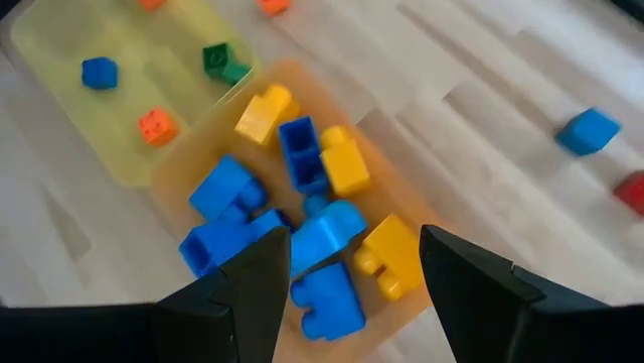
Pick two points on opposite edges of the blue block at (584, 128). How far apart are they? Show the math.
Actual span ≈ 3.6 cm
Edge pixels: (573, 117), (603, 148)
Span in pixels = √((603 - 573)² + (148 - 117)²) = 43 px
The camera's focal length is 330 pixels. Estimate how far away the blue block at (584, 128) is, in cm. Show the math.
Distance = focal length × actual span / span in pixels = 330 × 3.6 / 43 = 27.6 cm
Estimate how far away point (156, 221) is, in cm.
37.9
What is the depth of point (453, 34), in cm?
35.1
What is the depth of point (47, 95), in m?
0.43
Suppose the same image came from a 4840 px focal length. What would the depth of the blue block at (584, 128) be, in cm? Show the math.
Distance = focal length × actual span / span in pixels = 4840 × 3.6 / 43 = 405.2 cm
